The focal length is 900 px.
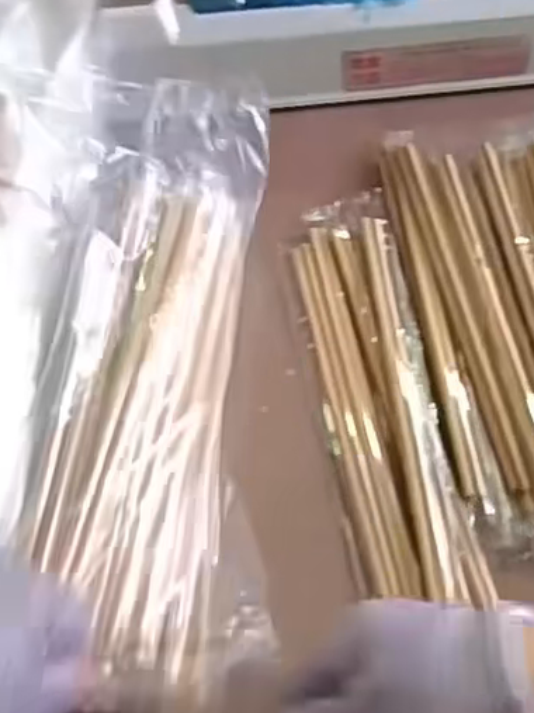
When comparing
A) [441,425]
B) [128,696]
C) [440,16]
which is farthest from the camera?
[440,16]

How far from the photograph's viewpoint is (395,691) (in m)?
0.323

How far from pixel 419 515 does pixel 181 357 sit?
0.482 feet

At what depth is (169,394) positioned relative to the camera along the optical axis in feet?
1.514

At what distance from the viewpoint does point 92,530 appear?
0.422m

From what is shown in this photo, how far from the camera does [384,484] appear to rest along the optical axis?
484 millimetres

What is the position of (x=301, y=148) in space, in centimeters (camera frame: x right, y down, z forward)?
(2.3, -13.9, 59.0)

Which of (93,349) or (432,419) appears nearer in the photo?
(93,349)

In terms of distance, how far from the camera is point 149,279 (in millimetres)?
476

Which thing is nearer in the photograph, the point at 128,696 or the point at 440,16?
the point at 128,696

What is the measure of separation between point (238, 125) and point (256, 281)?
95 millimetres

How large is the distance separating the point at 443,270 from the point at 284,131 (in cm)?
15.2

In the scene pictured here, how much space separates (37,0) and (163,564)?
33.1cm

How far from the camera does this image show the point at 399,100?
0.613 metres

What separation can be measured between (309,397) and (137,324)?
0.364 feet

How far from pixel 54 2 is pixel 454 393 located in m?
0.326

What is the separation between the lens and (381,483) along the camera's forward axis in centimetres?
48.5

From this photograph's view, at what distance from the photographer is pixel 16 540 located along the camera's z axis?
409mm

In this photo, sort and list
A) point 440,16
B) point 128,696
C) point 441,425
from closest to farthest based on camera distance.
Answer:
1. point 128,696
2. point 441,425
3. point 440,16

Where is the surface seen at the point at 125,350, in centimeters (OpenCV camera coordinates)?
(-6.9, -0.4, 45.8)

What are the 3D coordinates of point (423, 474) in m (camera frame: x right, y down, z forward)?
(0.084, 0.061, 0.481)

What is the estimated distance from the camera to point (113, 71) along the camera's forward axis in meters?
0.573

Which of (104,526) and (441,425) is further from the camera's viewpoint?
(441,425)
